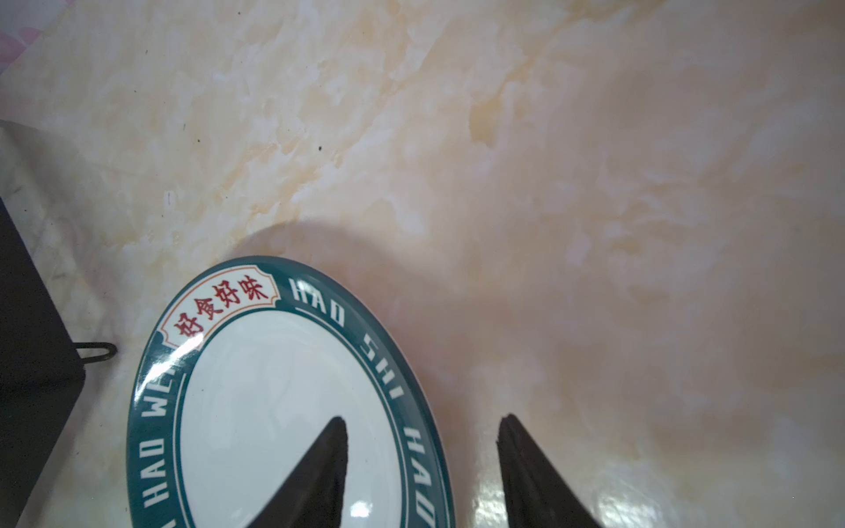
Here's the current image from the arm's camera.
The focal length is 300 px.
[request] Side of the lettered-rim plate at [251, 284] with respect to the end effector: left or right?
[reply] left
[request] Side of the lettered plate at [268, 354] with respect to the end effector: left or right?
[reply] left
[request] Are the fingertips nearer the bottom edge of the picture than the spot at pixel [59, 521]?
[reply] no
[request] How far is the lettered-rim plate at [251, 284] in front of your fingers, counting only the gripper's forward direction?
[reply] 0.075 meters
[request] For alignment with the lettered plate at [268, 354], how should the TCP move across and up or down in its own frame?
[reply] left 0.084 meters, then down 0.030 meters
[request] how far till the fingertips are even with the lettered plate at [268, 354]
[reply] 0.068 meters
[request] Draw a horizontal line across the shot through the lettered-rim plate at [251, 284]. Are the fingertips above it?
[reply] no
